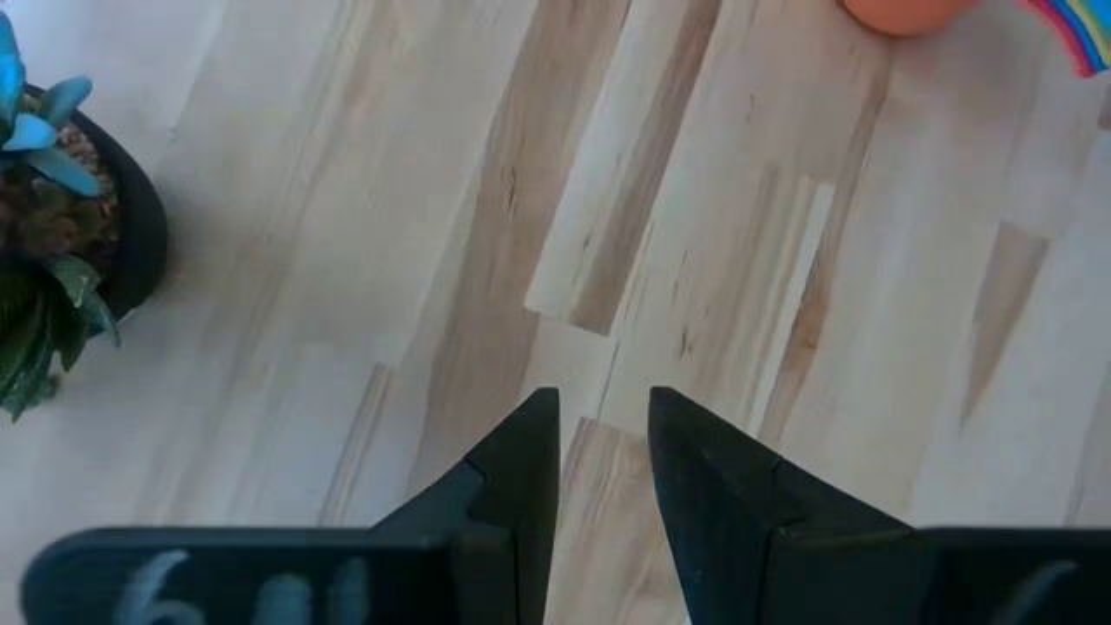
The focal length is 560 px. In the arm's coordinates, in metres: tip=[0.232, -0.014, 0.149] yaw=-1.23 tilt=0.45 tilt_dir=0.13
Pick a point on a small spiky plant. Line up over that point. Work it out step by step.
Small spiky plant: at (56, 311)
Spot straight below the gripper: (548, 387)
Error right in the picture ≈ -0.162 m
Error up in the picture ≈ 0.027 m
Picture right, in the arm's axes = (cos(yaw), sin(yaw)) = (cos(-1.23), sin(-1.23)) = (0.334, -0.942)
Picture up, in the arm's axes = (-sin(yaw), cos(yaw)) = (0.942, 0.334)
Move = error right × picture right + error up × picture up = -0.162 × (0.334, -0.942) + 0.027 × (0.942, 0.334) = (-0.029, 0.162) m
Goal = tip + move = (0.232, -0.014) + (-0.029, 0.162) = (0.203, 0.148) m
Distance to move = √((-0.029)² + 0.162²) = 0.165 m
Lined up before the move (within 0.02 m)? 0.165 ≥ 0.02, so no
